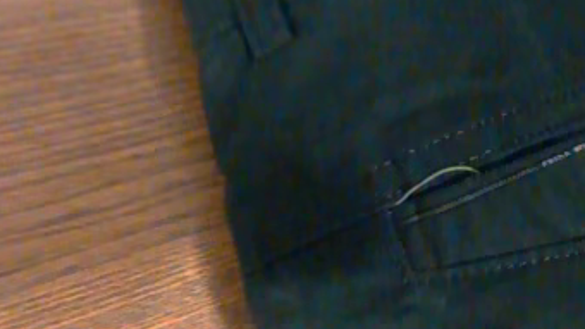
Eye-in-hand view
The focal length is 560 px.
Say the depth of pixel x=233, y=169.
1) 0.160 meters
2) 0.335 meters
1) 0.160 meters

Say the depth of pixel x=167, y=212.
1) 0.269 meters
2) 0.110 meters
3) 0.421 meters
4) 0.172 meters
4) 0.172 meters

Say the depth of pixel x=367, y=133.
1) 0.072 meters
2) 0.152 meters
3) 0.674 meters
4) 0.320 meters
2) 0.152 meters

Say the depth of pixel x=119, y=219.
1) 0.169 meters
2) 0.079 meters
1) 0.169 meters

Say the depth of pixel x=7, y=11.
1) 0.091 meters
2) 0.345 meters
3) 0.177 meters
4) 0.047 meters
3) 0.177 meters

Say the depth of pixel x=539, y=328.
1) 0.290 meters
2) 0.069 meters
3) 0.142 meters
3) 0.142 meters

